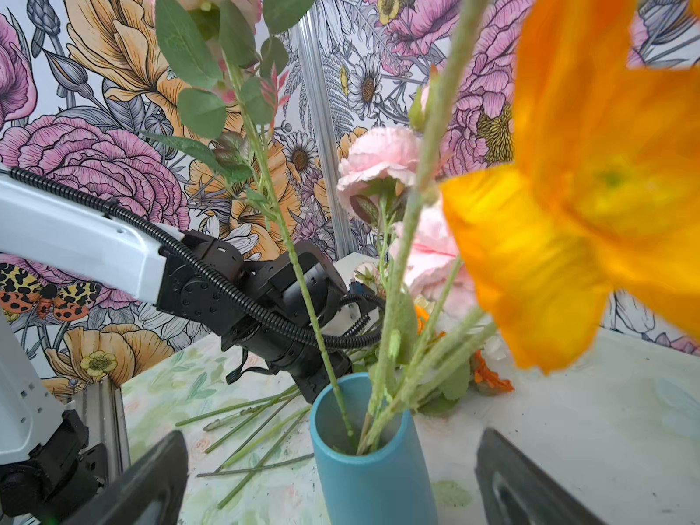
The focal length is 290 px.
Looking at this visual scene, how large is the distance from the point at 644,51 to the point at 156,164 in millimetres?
818

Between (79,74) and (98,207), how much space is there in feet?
1.563

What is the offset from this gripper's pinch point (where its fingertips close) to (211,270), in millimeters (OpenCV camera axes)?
(-117, -48, 162)

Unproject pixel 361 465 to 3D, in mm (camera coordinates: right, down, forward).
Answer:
(6, 114, 171)

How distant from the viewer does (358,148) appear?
0.218m

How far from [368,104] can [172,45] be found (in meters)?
0.638

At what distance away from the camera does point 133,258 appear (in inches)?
9.45

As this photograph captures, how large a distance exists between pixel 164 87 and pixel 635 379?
3.116ft

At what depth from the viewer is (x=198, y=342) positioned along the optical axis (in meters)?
0.688

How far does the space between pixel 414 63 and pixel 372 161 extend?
0.532 metres

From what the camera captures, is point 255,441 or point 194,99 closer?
point 194,99

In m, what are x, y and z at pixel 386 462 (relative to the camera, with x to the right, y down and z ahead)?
(0.022, 0.113, 0.174)

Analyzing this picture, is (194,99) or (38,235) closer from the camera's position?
(194,99)

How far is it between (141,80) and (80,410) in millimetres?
638

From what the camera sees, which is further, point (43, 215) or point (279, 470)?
point (279, 470)

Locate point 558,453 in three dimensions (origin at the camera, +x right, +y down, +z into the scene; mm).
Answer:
(251, 217, 363)

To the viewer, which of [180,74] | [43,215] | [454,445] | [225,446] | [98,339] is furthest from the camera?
[98,339]

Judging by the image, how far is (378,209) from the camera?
23.0 centimetres

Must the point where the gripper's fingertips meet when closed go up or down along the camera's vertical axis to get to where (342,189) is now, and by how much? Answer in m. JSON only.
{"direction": "up", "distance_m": 0.107}

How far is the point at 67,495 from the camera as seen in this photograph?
1.055 feet

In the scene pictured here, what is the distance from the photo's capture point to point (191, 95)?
18.6cm

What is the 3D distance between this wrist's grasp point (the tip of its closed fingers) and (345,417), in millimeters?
144

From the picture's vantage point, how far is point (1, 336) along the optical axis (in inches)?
10.89

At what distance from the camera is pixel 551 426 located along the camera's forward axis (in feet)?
1.286

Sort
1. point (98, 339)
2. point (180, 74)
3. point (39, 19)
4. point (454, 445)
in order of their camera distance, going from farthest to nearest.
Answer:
point (98, 339)
point (39, 19)
point (454, 445)
point (180, 74)

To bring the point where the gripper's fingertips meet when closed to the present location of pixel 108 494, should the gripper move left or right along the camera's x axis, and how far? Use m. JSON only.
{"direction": "left", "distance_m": 0.050}

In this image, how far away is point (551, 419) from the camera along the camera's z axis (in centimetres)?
40.0
